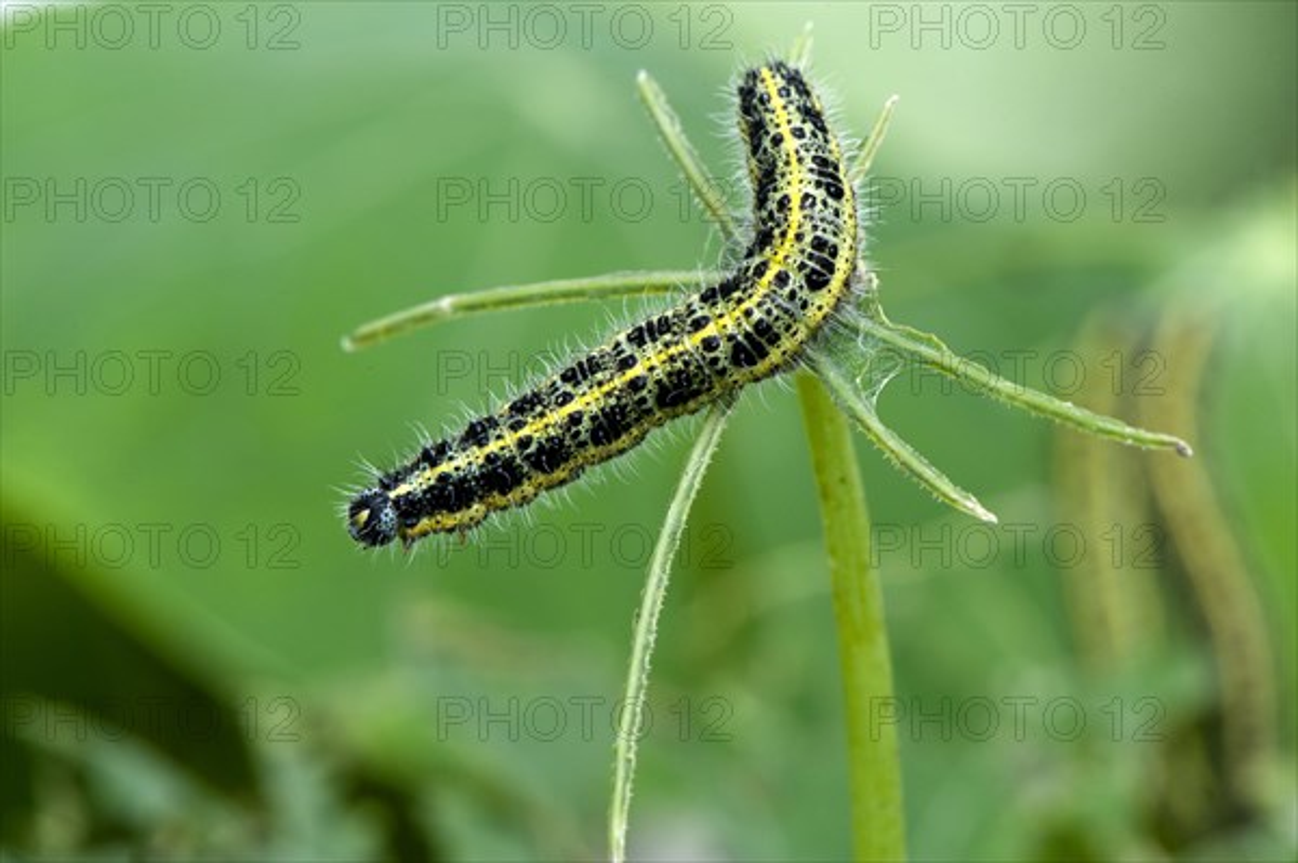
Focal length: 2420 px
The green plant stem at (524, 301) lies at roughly 0.128 m from the camera.
